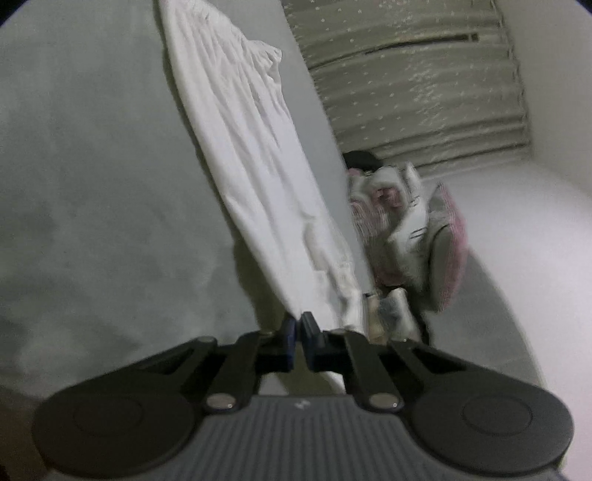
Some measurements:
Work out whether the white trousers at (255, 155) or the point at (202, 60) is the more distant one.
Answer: white trousers at (255, 155)
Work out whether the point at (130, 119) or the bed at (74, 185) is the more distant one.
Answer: point at (130, 119)
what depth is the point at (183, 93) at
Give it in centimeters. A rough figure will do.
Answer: 12
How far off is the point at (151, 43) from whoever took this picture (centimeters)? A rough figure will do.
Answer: 9
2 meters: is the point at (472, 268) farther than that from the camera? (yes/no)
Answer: no
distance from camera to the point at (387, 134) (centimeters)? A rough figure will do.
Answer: 231
